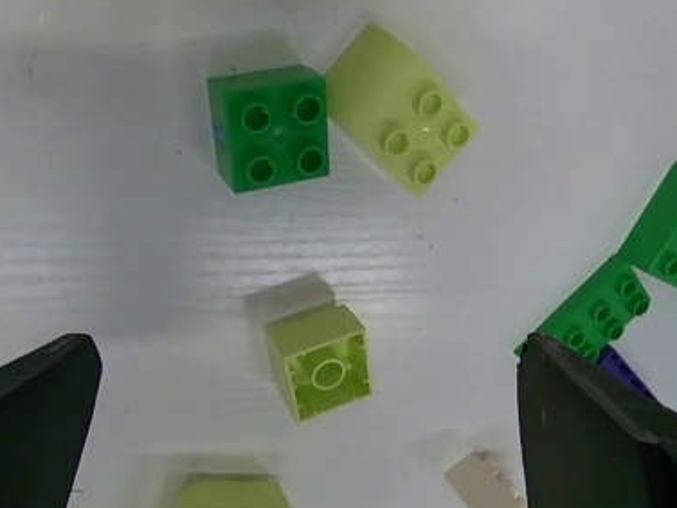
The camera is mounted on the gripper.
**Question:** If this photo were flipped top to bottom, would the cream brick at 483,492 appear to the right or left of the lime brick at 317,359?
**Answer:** right

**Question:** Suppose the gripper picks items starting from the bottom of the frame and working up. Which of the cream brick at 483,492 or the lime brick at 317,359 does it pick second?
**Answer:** the lime brick

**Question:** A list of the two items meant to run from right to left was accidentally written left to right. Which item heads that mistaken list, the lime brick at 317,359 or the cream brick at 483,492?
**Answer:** the lime brick

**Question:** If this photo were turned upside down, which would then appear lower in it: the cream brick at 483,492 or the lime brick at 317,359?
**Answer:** the lime brick

